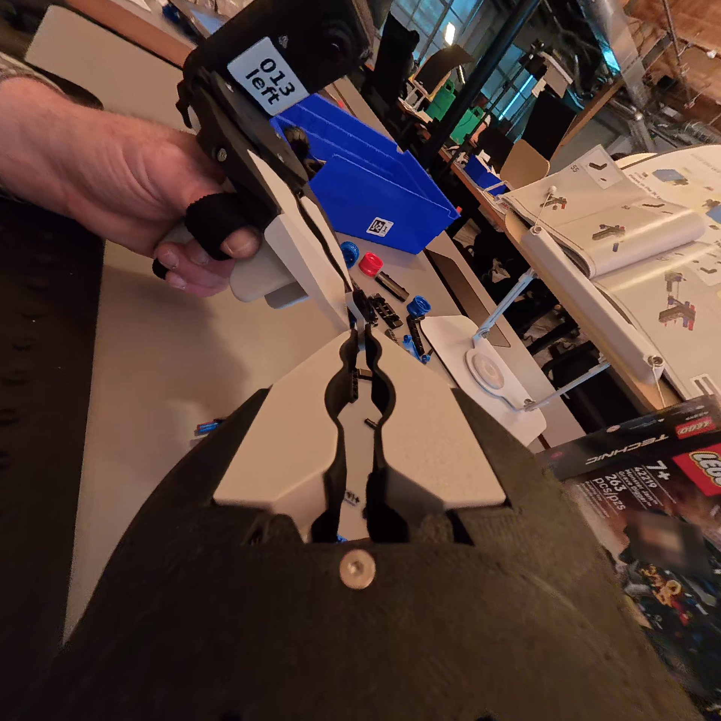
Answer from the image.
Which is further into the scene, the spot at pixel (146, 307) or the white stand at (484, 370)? The white stand at (484, 370) lies farther out.
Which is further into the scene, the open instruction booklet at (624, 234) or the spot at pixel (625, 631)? The open instruction booklet at (624, 234) lies farther out.
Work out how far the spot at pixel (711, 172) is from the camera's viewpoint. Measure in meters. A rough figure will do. Estimated at 0.37 meters.
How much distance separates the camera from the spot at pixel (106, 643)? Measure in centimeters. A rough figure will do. That's 4 centimeters.
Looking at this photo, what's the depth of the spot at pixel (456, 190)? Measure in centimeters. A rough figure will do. The spot at pixel (456, 190) sits about 236 centimeters away.
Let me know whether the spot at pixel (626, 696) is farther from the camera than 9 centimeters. No.
